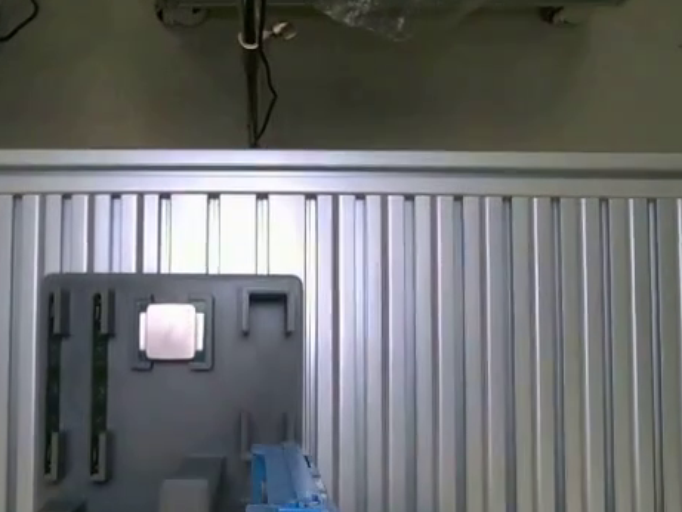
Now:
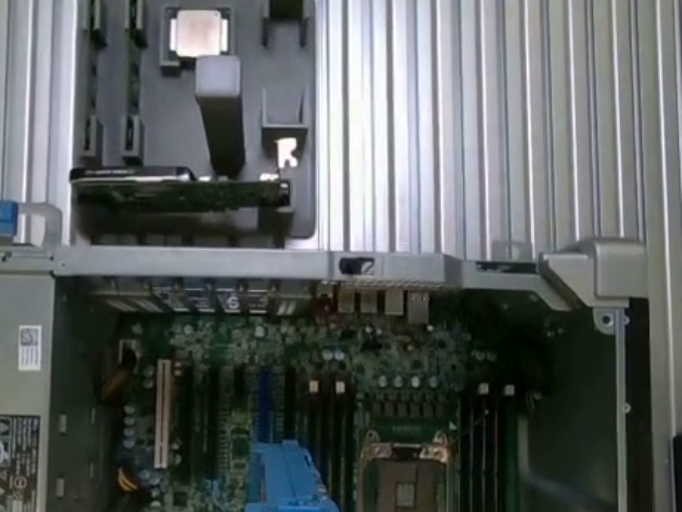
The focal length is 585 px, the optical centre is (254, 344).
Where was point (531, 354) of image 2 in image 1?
out of view
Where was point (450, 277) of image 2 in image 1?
out of view
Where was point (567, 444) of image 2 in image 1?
out of view
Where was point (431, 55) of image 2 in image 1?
[430, 339]
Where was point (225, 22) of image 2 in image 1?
[201, 316]
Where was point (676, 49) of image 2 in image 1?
out of view
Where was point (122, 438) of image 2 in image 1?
out of view
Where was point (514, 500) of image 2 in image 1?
out of view
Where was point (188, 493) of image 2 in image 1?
out of view
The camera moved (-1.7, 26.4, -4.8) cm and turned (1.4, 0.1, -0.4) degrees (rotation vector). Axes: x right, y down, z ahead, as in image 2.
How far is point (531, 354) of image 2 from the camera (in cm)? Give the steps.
In image 1: out of view, so can't triangulate
Depth ≈ 44.2 cm
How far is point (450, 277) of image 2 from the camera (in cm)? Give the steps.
In image 1: out of view, so can't triangulate
Depth ≈ 33.7 cm
